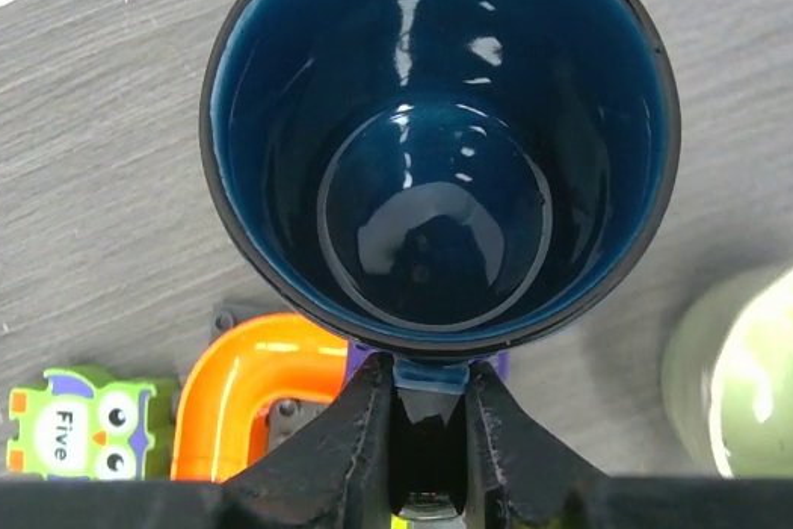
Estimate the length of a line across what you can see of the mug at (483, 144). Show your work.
Physical size ~ 8.5 cm
Edge pixels: (201, 144), (678, 144)
Size in the image = 678 - 201 = 477 px
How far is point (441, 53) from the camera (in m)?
0.147
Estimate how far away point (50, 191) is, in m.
0.301
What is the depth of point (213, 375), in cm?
25.9
